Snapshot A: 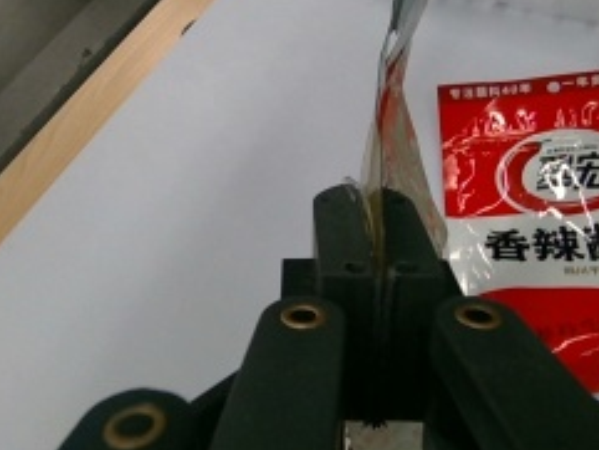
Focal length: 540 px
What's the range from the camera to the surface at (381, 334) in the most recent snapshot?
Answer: 8.3 cm
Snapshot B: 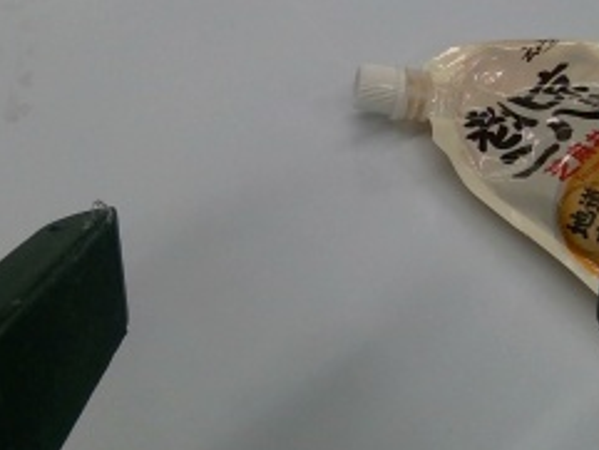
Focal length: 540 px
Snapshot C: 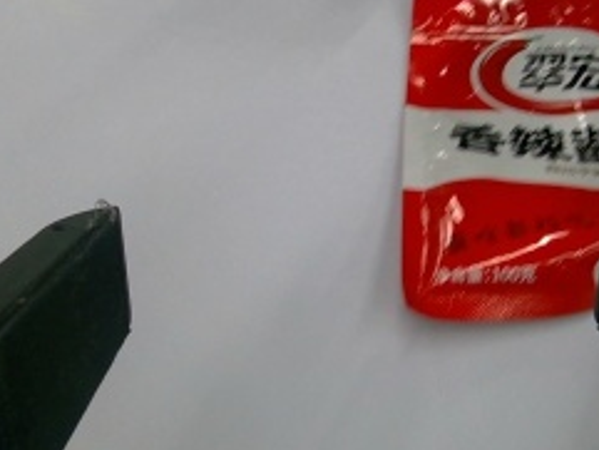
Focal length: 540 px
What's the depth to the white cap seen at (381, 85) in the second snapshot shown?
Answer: 19.3 cm
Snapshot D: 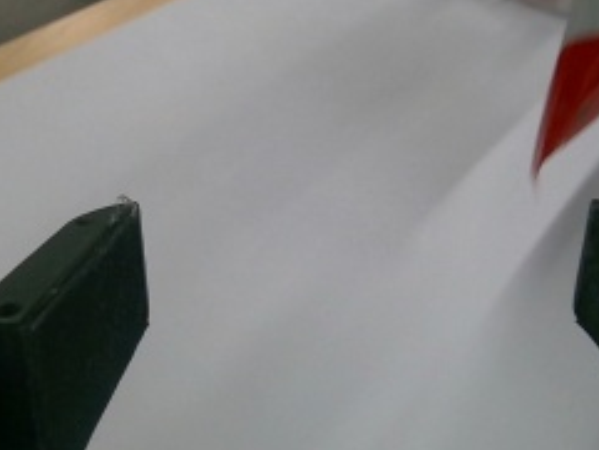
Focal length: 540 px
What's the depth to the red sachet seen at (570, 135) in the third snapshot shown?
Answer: 25.5 cm
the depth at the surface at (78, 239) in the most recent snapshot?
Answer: 8.3 cm
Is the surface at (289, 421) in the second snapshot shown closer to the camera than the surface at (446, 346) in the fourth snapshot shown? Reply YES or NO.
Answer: YES
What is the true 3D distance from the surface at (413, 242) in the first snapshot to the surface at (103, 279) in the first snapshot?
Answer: 34.7 cm
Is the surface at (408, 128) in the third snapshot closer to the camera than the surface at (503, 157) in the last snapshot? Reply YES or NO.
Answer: YES
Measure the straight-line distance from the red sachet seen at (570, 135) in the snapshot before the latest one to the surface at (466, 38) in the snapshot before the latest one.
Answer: 8.4 cm
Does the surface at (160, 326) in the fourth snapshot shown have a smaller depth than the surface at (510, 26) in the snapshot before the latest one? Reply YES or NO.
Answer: YES
